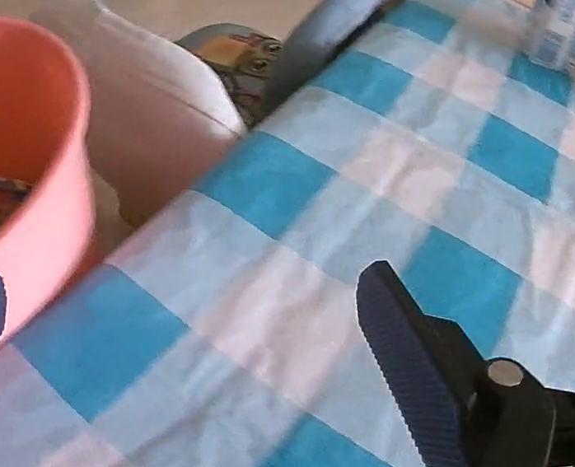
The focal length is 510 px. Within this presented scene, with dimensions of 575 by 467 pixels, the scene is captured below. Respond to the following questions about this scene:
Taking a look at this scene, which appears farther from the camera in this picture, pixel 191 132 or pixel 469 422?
pixel 191 132

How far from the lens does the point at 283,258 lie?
22.7 cm

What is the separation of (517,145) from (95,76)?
27.9cm

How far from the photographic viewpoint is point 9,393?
0.168 m

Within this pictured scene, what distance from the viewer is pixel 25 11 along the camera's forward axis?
1149mm

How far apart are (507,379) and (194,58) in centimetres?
26.3

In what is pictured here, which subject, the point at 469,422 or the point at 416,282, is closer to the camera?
the point at 469,422

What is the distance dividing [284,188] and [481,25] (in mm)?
265

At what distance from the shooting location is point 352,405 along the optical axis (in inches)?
7.45

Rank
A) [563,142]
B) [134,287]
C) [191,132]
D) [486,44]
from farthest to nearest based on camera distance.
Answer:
[486,44] → [563,142] → [191,132] → [134,287]

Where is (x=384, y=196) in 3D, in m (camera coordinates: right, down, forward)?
(0.050, -0.018, 0.257)

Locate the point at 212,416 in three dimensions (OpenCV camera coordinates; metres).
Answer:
(-0.025, 0.069, 0.179)

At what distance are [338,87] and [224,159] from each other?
96 mm

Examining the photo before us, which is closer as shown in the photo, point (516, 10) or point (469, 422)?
point (469, 422)

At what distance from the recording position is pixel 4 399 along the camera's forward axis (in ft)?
0.546

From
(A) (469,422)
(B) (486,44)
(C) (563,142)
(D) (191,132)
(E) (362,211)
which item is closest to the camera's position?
(A) (469,422)

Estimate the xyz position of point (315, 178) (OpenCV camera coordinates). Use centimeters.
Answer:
(1.4, -2.8, 25.8)

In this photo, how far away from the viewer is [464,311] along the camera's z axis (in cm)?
22.0

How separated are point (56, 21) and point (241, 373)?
11.45 inches

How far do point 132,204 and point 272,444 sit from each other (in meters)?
0.222

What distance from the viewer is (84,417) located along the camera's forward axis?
170 mm

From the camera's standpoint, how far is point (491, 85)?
333 millimetres

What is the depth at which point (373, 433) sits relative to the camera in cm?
18.3
